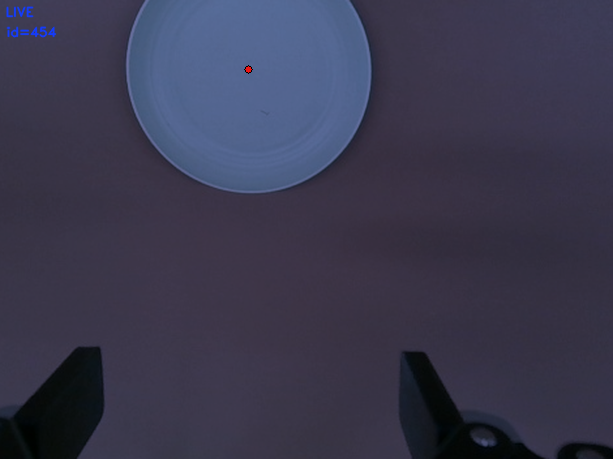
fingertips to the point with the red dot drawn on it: 36.2 cm
